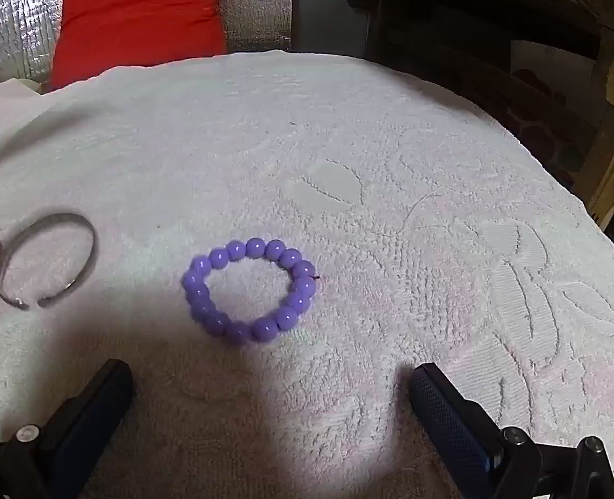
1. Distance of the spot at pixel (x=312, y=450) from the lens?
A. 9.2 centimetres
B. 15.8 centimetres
A
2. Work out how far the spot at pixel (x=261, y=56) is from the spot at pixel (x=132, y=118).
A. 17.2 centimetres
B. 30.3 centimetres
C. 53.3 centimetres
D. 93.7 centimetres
B
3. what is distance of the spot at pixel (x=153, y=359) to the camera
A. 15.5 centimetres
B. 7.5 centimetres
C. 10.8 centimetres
C
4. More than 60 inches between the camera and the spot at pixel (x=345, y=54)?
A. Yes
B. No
B
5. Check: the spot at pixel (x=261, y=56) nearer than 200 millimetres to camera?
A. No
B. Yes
A
